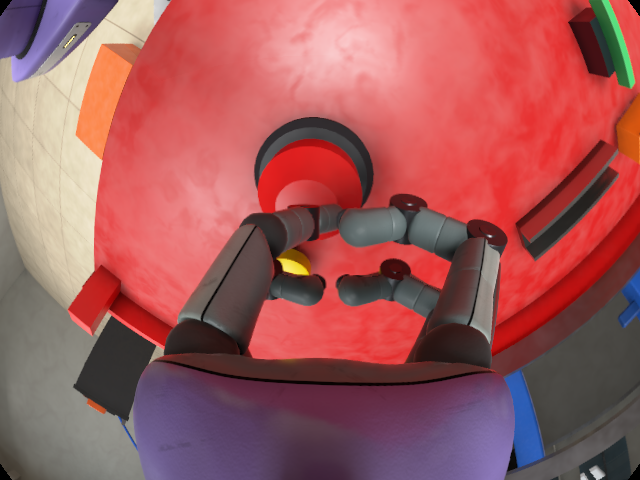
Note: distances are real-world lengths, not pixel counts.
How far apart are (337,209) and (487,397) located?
111 millimetres

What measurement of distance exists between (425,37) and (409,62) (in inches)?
1.17

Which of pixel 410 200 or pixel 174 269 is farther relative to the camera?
pixel 174 269

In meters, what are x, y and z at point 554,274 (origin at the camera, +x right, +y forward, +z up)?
(0.439, 0.281, -0.065)

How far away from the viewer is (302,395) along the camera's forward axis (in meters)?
0.029

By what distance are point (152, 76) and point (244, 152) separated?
0.133 meters

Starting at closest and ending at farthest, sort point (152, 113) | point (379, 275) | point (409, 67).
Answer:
point (379, 275)
point (409, 67)
point (152, 113)

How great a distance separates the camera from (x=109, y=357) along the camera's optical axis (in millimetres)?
1553

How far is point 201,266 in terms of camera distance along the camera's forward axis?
29.5cm

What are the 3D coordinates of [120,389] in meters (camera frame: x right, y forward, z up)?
(-2.057, 1.443, -1.542)

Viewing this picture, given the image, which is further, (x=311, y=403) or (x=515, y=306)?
(x=515, y=306)

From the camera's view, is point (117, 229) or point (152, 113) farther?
point (117, 229)

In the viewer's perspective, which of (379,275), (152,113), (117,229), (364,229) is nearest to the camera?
(364,229)

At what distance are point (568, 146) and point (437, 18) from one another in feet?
0.731

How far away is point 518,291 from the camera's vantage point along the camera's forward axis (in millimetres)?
305

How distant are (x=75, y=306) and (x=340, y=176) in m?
0.475

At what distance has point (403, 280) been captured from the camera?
0.346 ft

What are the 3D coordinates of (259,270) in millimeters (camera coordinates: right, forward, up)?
(-17, 65, -9)

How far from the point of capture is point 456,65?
139 millimetres

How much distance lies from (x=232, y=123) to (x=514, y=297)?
497mm

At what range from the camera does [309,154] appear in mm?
151

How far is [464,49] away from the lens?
0.128m

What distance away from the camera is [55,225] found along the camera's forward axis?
4.359ft
